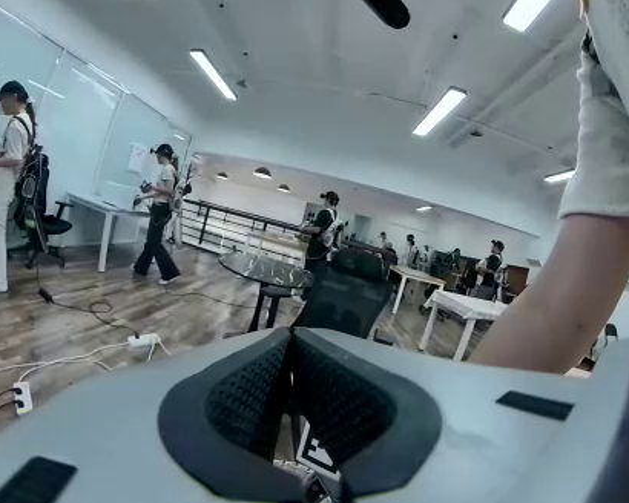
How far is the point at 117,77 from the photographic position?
2.290m

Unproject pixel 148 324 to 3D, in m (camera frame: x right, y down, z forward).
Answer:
(-1.443, 0.691, 1.720)

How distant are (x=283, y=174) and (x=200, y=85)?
3.347 metres

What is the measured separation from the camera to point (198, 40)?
2.945 meters

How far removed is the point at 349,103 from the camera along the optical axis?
15.960ft

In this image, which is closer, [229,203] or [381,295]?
[381,295]

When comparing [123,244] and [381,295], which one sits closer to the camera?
[381,295]

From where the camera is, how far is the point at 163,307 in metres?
2.117

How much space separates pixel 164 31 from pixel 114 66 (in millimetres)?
1279

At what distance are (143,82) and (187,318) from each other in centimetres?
427.5

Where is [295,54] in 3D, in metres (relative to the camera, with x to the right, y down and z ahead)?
(-0.290, -3.753, 3.438)

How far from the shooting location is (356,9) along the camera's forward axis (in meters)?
2.241

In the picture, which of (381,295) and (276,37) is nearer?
(381,295)

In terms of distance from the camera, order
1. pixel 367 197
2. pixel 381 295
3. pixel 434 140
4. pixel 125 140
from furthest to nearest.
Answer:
1. pixel 367 197
2. pixel 434 140
3. pixel 125 140
4. pixel 381 295

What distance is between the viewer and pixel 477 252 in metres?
6.400

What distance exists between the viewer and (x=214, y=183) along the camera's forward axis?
6.523 m

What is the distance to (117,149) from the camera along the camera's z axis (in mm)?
2867

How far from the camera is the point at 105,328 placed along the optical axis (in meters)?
1.364

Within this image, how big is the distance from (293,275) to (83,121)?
377.1 centimetres

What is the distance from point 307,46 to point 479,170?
4.888 m

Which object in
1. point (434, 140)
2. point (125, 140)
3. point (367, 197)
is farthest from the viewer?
point (367, 197)

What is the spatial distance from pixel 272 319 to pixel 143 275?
2.465m

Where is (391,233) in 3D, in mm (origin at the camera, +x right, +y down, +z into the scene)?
(2292, -491, 6689)
